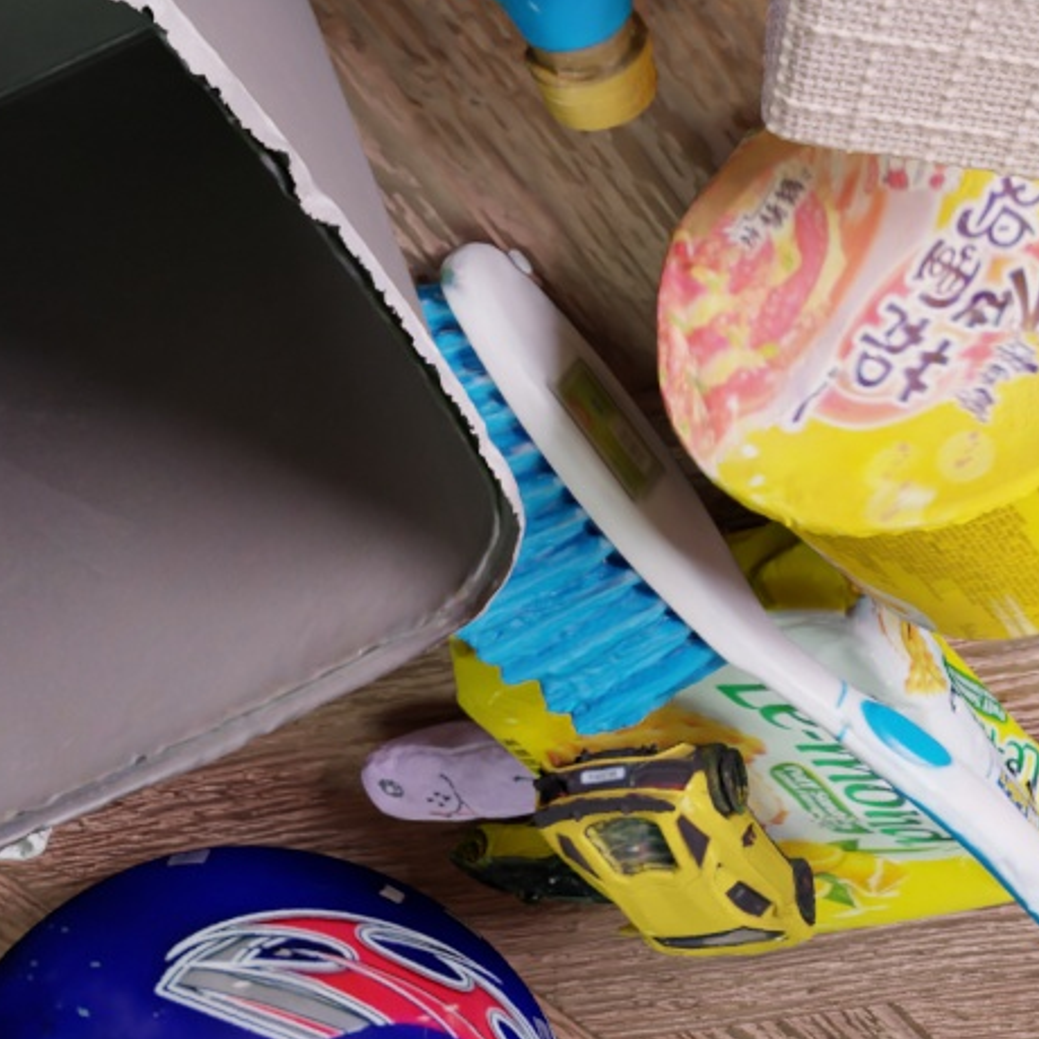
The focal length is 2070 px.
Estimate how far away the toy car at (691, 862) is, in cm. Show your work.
Opposite edges: (564, 864), (804, 864)
Actual span: about 8.6 cm
Apparent span = 804 - 564 = 240 px
Depth = focal length * actual span / apparent span = 2070 * 8.6 / 240 = 74.2 cm
